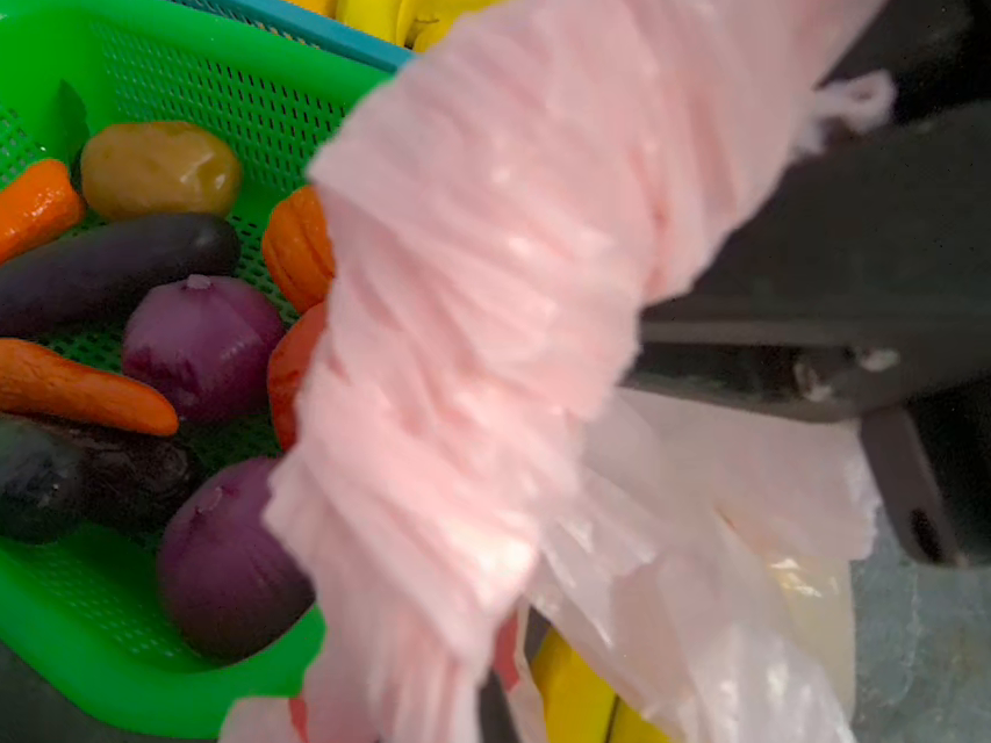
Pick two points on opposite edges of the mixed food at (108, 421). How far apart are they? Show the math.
Physical size ≈ 16.8 cm
Edges: (39, 542), (227, 217)
Apparent size = √((227 - 39)² + (542 - 217)²) = 375 px
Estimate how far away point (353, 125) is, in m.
0.073
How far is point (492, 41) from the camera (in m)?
0.065
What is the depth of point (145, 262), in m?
0.391
